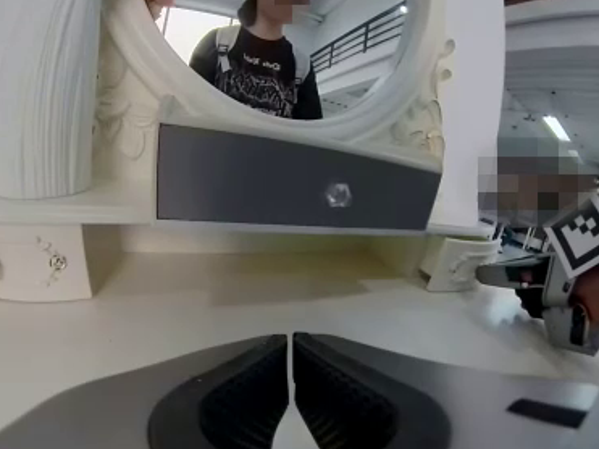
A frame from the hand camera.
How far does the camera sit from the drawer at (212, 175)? I'd estimate 0.14 m.
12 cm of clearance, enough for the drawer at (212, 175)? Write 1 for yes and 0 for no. 1
